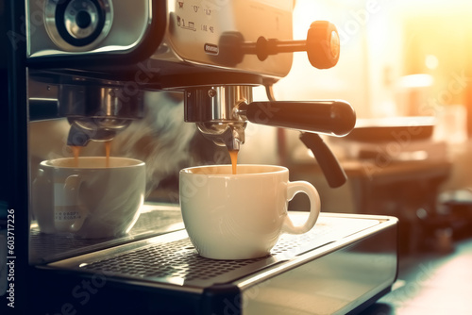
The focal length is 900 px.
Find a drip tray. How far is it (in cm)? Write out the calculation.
Pixel: (211, 272)
Endpoints: (50, 266), (384, 221)
Size in pixels = sqrt((384 - 50)^2 + (266 - 221)^2) = 337 px
True size ≈ 26.4 cm
Distance from the camera = focal length * true size / size in pixels = 900 * 26.4 / 337 = 70.5 cm
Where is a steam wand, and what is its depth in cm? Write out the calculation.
Pixel: (319, 153)
Endpoints: (267, 86), (344, 183)
Size in pixels = sqrt((344 - 267)^2 + (183 - 86)^2) = 124 px
True size ≈ 10.9 cm
Distance from the camera = focal length * true size / size in pixels = 900 * 10.9 / 124 = 79.1 cm
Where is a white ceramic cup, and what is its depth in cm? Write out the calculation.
Pixel: (241, 208)
Endpoints: (181, 210), (319, 206)
Size in pixels = sqrt((319 - 181)^2 + (210 - 206)^2) = 138 px
True size ≈ 10.5 cm
Distance from the camera = focal length * true size / size in pixels = 900 * 10.5 / 138 = 68.5 cm
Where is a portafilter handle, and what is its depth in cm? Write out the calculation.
Pixel: (303, 115)
Endpoints: (238, 110), (355, 119)
Size in pixels = sqrt((355 - 238)^2 + (119 - 110)^2) = 117 px
True size ≈ 8.6 cm
Distance from the camera = focal length * true size / size in pixels = 900 * 8.6 / 117 = 66.2 cm
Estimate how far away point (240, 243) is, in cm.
69.1
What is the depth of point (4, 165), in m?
0.681
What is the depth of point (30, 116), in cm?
68.5
